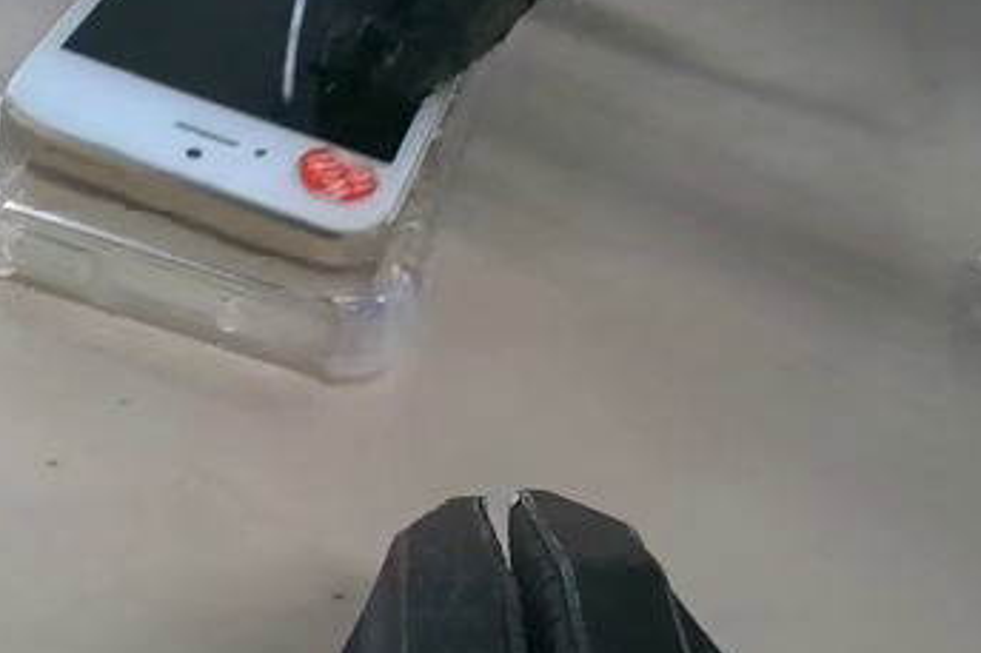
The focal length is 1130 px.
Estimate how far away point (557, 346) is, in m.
0.153
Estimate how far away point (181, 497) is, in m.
0.123
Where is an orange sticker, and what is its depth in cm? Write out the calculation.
Position in the image: (335, 175)
Edges: (299, 160), (371, 196)
Apparent span = √((371 − 299)² + (196 − 160)²) = 80 px
True span ≈ 1.1 cm
Distance from the camera = focal length × true span / apparent span = 1130 × 1.1 / 80 = 15.5 cm
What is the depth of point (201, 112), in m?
0.149
